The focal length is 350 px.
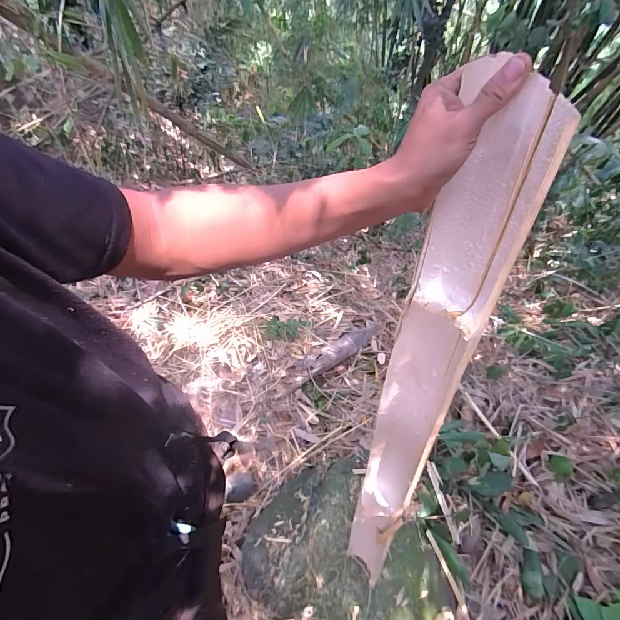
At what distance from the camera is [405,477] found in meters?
0.570

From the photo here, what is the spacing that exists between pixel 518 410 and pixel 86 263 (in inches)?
60.86

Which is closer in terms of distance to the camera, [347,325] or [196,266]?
[196,266]

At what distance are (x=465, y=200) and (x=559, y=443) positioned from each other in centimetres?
136.9

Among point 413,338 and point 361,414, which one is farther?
point 361,414

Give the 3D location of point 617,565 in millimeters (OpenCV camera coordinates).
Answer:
(884, 733, 1003)

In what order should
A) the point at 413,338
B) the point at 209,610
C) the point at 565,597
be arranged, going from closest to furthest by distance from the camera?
the point at 413,338 < the point at 209,610 < the point at 565,597

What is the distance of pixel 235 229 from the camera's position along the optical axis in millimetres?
322

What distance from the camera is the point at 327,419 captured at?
4.669 feet

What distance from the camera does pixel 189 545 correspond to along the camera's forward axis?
40.6cm

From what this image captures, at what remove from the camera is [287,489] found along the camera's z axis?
1.207 metres

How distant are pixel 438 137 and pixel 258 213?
0.164m

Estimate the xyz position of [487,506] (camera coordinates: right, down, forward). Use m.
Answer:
(0.552, 0.612, 1.088)

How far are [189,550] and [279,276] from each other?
165.4 cm

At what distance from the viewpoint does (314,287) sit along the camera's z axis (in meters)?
1.988

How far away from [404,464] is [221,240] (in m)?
0.459

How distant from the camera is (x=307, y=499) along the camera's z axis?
1.009m

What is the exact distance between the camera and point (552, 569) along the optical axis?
1041 mm

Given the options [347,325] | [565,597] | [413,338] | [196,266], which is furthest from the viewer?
[347,325]

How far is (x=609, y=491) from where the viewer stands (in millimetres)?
1144

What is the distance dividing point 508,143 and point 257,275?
5.722ft

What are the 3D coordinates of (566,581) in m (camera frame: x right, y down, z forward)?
(0.750, 0.794, 1.022)

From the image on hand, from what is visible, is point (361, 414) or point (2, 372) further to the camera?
point (361, 414)
